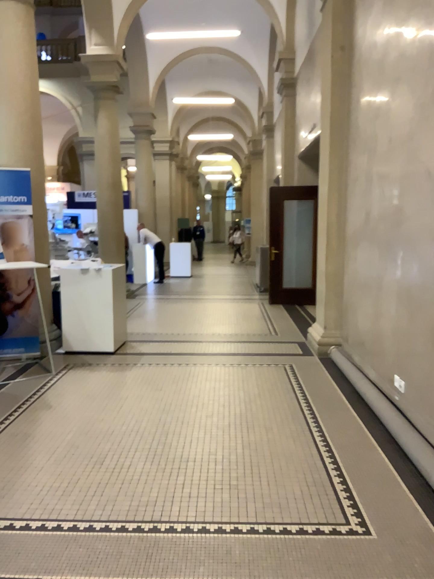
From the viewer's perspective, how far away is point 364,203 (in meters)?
4.62

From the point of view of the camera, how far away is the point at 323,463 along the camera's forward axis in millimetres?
2969

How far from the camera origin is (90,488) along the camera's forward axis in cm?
269

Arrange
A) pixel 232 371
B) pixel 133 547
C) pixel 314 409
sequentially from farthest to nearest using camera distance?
pixel 232 371 > pixel 314 409 > pixel 133 547

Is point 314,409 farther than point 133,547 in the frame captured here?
Yes

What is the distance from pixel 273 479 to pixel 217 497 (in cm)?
38

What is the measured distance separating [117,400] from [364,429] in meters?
1.96

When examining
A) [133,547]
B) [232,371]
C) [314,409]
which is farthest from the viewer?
[232,371]

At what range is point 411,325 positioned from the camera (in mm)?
3422

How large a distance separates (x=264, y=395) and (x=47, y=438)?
69.9 inches

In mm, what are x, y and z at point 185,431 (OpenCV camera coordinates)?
(-216, 1048, 3414)

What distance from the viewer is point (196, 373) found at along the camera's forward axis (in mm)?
4762

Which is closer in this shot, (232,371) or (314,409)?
(314,409)

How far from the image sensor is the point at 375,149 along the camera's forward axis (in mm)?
4258

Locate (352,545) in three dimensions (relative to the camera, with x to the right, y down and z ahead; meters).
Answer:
(0.63, 1.21, 2.23)

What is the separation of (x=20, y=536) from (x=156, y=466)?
87 centimetres

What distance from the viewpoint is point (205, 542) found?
2242 millimetres

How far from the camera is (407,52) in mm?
3496

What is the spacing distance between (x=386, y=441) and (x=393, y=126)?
2.34m

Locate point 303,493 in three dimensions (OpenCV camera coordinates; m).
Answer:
(0.48, 1.15, 2.66)

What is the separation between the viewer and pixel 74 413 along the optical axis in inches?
148

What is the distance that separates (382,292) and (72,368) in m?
3.10
